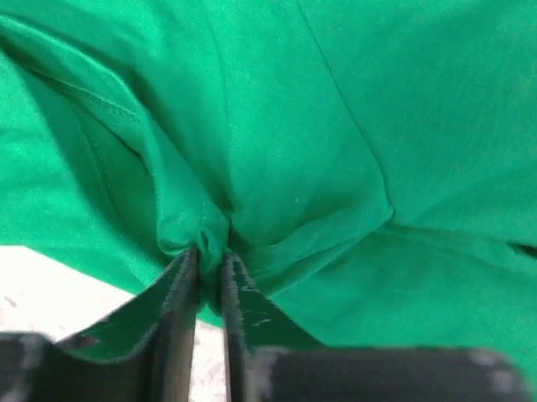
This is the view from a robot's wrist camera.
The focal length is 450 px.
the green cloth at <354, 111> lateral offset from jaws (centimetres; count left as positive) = -5.2
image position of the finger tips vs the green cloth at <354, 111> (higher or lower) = lower
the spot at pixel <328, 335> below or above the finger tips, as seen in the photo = below
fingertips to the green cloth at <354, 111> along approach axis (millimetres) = 51
